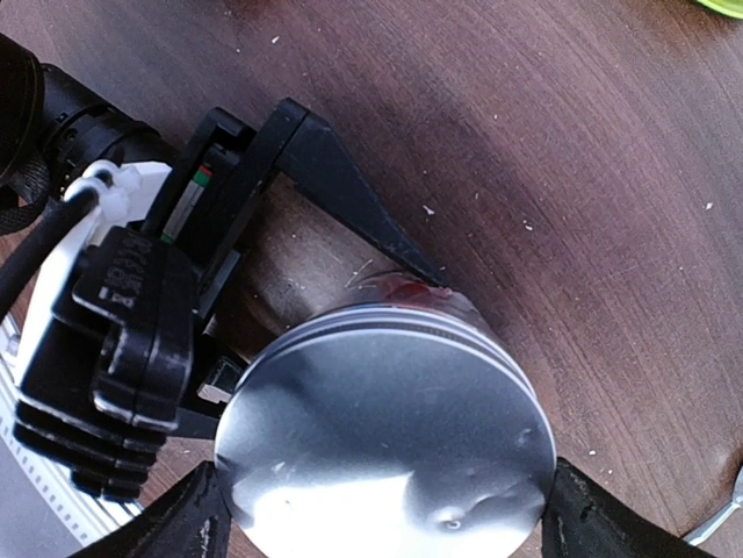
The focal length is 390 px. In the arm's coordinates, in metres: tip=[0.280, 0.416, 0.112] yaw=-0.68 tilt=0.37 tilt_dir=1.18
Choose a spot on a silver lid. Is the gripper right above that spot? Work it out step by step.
Silver lid: pixel (383, 433)
Where the gripper would land: (383, 487)
Error right in the picture ≈ 0.001 m
Error up in the picture ≈ 0.018 m
Picture right, in the arm's axes = (cos(yaw), sin(yaw)) = (cos(-0.68), sin(-0.68)) = (0.778, -0.629)
Picture up, in the arm's axes = (-sin(yaw), cos(yaw)) = (0.629, 0.778)
Move = error right · picture right + error up · picture up = 0.001 · (0.778, -0.629) + 0.018 · (0.629, 0.778) = (0.012, 0.013) m
Target = tip + move = (0.280, 0.416) + (0.012, 0.013) = (0.292, 0.429) m
Distance to move = √(0.012² + 0.013²) = 0.018 m
Lined up (within 0.02 m)? 0.018 < 0.02, so yes
